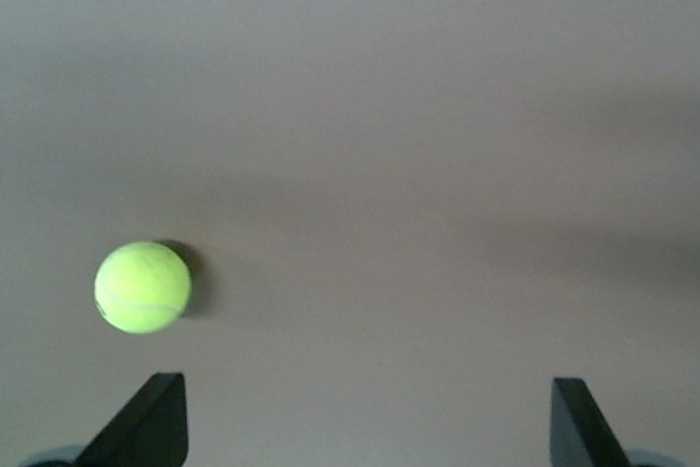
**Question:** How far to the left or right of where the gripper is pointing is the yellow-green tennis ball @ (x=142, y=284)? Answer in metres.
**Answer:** left by 0.188

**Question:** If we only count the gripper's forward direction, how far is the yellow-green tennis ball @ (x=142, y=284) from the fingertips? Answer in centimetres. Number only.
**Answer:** 29.1

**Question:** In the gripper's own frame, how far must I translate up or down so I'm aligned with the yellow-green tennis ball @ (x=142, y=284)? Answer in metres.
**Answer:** down by 0.062

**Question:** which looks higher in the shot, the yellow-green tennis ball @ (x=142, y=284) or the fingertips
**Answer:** the yellow-green tennis ball @ (x=142, y=284)

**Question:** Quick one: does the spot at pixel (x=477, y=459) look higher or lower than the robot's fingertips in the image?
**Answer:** lower

